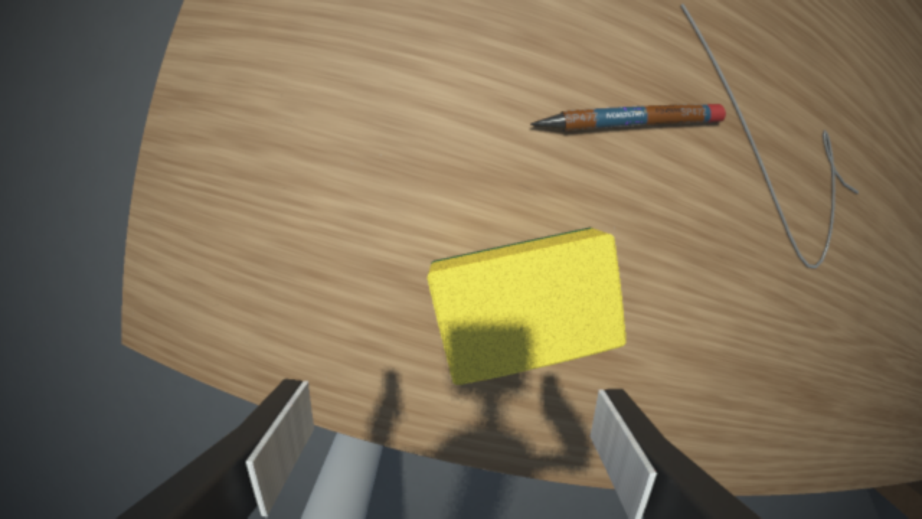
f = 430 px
**Question:** How much reach is still needed along the approach axis to get level with the surface at (582, 245) in centimeters?
**Answer:** 11.3 cm

**Question:** Is the marker at a distance of less than 9 cm from the tips of the gripper fingers? Answer yes or no.
**Answer:** no

**Question:** What's the left-right and up-down distance between where the gripper is pointing and the sponge in centimeters?
**Answer:** 4.0 cm right / 0.1 cm up

**Question:** Are you pointing at the surface at (582, 245) closely enough that the miss is under 3.8 cm? Answer yes or no.
**Answer:** no

**Question:** To line the hand up with the surface at (224, 253), how far left or right, and how far up or down in centimeters?
**Answer:** 16.0 cm left / 2.4 cm up

**Question:** I need to center on the surface at (624, 281). Shift left or right?
**Answer:** right

**Question:** In gripper-forward terms, how far away is the surface at (624, 281) from the tips in centimeters?
**Answer:** 15.1 cm

**Question:** Project the fingertip-to-sponge vector onto the approach axis: how long is it in centimeters?
**Answer:** 11.2 cm

